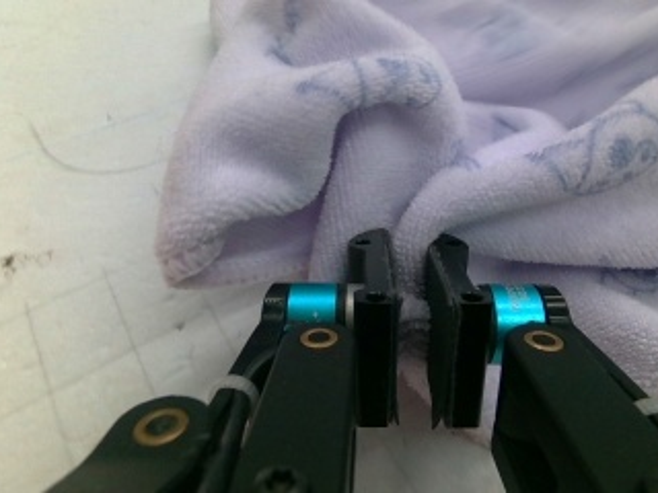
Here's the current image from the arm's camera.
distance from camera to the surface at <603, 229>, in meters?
Approximately 0.096m

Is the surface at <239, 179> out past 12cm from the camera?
No

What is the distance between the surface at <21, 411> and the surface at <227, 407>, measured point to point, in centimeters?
Approximately 7.3cm

